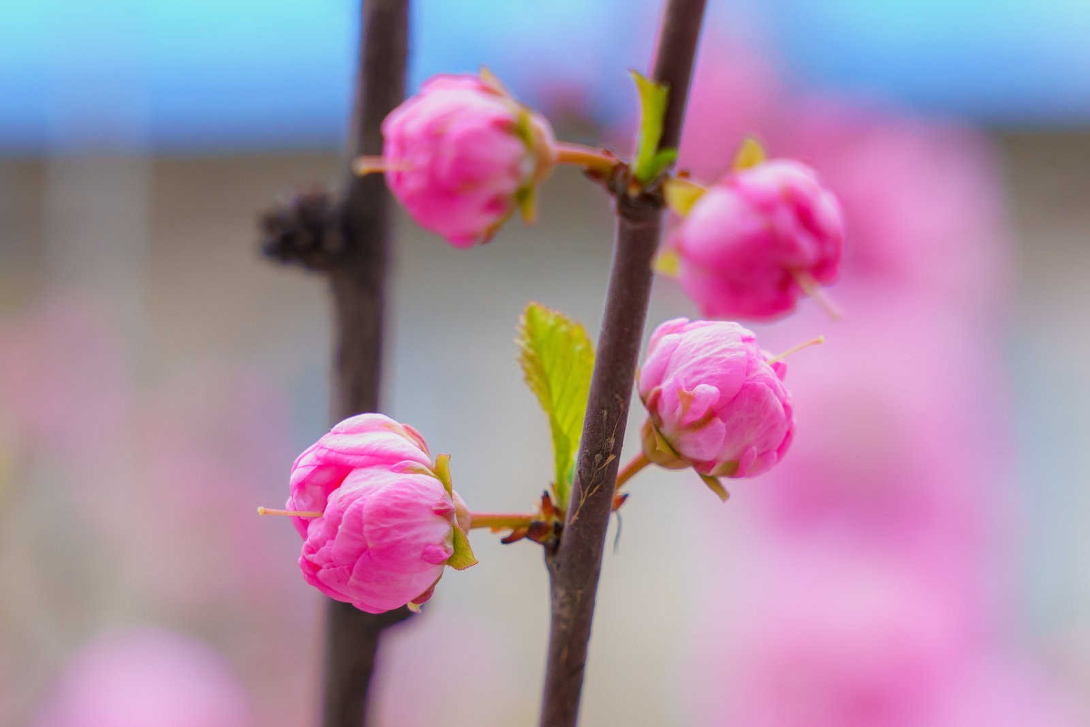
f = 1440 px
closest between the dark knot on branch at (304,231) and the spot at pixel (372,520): the spot at pixel (372,520)
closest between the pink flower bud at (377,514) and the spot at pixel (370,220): the pink flower bud at (377,514)
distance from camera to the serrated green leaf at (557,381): 0.118 m
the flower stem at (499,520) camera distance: 0.112 m
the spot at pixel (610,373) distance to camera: 0.104 m
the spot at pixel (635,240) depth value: 0.103 m
